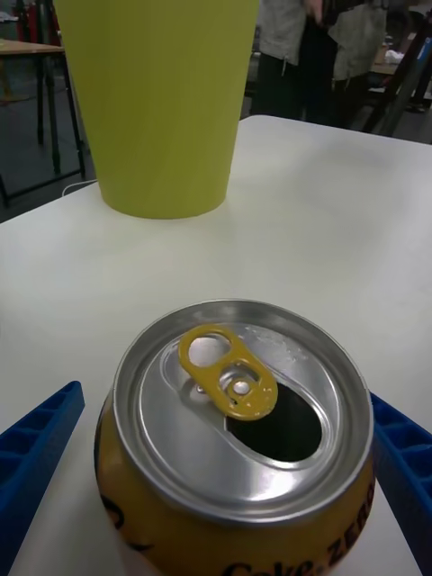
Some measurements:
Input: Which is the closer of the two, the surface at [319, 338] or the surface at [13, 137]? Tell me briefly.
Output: The surface at [319, 338], it seems.
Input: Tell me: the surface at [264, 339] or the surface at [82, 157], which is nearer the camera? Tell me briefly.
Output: The surface at [264, 339] is nearer.
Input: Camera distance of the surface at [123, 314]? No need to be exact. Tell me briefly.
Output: It's about 27 cm away.
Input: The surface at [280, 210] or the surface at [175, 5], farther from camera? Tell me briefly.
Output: The surface at [280, 210] lies farther out.
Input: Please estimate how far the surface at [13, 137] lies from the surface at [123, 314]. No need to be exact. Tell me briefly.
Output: ~328 cm
